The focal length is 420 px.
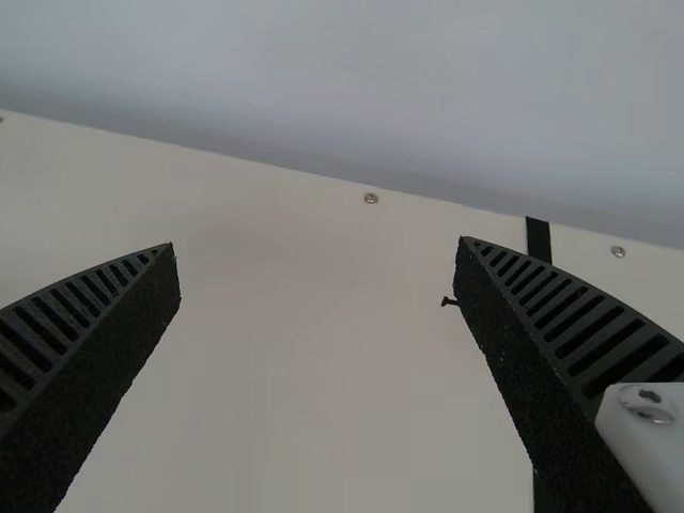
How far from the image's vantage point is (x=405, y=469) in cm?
30.3

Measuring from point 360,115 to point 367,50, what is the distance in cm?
7.1

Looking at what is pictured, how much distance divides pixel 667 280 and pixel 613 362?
1.455 feet

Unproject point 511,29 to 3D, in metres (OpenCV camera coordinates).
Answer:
(0.141, -0.190, 0.348)

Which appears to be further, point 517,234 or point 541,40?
point 517,234

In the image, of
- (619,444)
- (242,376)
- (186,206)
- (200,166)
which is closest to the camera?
(619,444)

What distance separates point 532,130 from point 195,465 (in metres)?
0.422

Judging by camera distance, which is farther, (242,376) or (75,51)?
(75,51)

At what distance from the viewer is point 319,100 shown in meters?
0.444

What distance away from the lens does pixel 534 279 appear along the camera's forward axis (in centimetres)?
9.5

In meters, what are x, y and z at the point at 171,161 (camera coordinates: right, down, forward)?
(-0.191, -0.105, 0.465)

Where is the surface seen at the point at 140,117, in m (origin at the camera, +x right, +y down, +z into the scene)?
(-0.248, -0.170, 0.510)

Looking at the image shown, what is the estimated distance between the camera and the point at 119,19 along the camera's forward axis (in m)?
0.416

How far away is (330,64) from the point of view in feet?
1.340

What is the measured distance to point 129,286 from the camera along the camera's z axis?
3.79 inches

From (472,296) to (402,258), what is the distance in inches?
11.78

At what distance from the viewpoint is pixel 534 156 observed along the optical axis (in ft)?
1.450

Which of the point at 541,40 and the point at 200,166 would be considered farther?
the point at 200,166

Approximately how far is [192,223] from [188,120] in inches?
6.17

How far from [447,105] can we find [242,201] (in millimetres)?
230

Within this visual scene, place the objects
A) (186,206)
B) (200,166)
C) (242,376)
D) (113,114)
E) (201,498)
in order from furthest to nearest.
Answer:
(113,114)
(200,166)
(186,206)
(242,376)
(201,498)

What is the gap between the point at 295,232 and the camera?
41.9cm

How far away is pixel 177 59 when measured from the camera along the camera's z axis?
43.9 centimetres
